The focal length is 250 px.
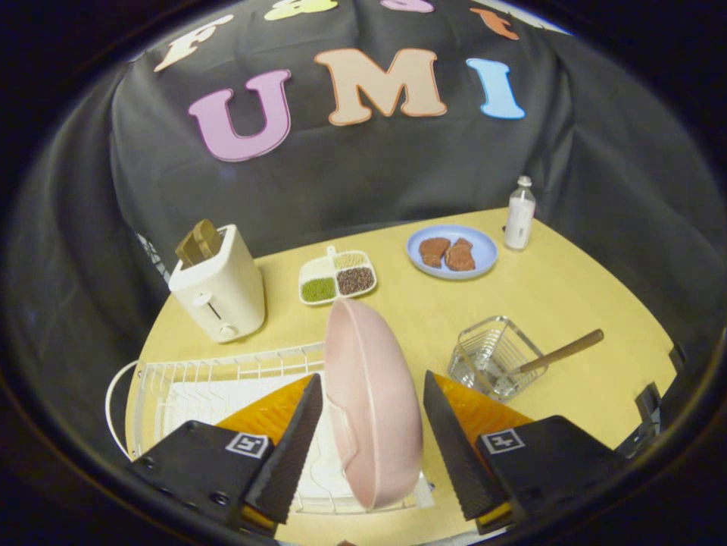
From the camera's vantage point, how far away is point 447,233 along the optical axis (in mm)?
622

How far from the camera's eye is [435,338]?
0.37m

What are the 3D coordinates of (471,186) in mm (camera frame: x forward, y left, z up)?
(755, -369, 351)

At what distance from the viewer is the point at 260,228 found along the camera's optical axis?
29.15 inches

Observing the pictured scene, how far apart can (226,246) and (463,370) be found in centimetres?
41.5

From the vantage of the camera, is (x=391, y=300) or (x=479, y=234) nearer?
(x=391, y=300)

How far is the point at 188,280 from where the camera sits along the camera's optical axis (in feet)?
1.00

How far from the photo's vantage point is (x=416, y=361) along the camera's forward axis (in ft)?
1.10

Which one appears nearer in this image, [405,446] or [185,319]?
[405,446]

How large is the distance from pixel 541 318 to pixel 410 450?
0.40 metres

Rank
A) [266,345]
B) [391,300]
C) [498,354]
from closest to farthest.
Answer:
[498,354], [266,345], [391,300]

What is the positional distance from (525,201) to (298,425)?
609mm

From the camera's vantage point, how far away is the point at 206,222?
0.39 meters

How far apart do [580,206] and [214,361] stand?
4.313 feet

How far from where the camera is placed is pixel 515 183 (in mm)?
749

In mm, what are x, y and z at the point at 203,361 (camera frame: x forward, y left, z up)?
(265, 220, -133)

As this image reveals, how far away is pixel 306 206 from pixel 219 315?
0.49 meters

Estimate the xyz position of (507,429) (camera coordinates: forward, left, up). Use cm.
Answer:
(6.0, -5.1, -6.4)

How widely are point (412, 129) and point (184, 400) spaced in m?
0.94

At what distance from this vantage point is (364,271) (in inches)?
20.56

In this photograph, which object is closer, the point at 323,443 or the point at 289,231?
the point at 323,443

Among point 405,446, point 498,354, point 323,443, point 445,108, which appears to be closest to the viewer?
point 405,446

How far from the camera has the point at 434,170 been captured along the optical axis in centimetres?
71.5
